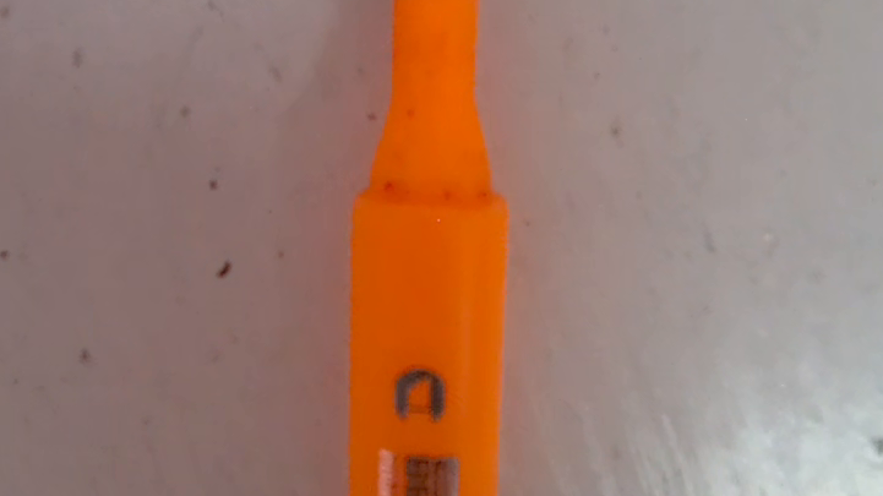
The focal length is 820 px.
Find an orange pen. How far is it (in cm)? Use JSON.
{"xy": [430, 217], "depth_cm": 7.5}
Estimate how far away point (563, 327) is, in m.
0.09
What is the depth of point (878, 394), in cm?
8.6
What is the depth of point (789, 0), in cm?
7.9
